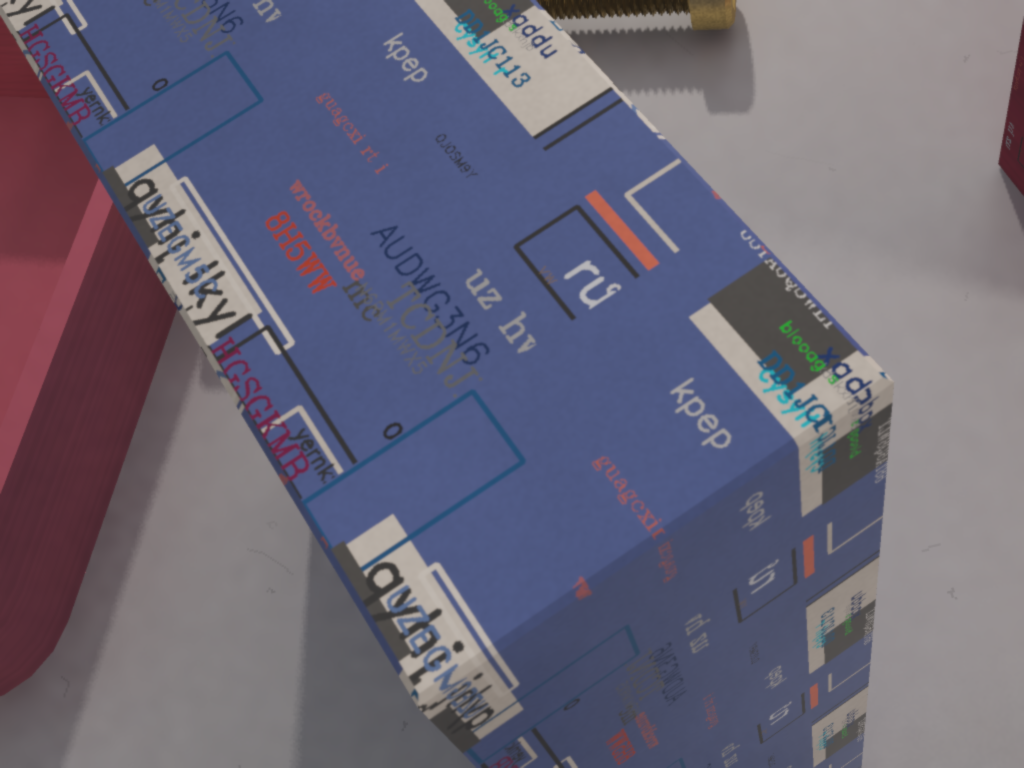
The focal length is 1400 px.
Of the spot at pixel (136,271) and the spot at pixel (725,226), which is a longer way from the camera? The spot at pixel (136,271)
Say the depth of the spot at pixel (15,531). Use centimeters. 35.2 cm
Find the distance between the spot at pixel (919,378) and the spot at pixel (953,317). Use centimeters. 2.0 cm
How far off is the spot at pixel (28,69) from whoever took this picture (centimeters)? 45.5 cm
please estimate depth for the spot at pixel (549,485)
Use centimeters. 14.2 cm
